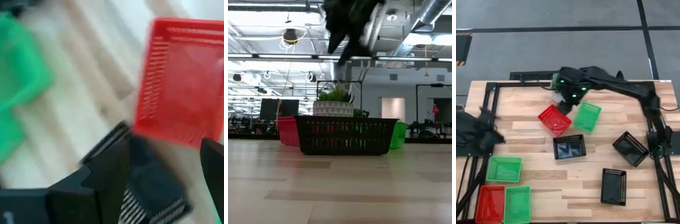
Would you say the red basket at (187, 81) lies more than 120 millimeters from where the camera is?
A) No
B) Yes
B
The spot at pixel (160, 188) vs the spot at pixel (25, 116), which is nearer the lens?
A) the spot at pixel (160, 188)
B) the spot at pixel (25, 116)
A
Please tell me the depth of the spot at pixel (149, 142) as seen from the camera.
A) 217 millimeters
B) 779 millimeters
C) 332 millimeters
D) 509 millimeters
C
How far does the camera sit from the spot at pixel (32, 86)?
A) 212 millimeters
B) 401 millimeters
B
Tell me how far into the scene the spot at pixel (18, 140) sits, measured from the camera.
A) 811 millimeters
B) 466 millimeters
B
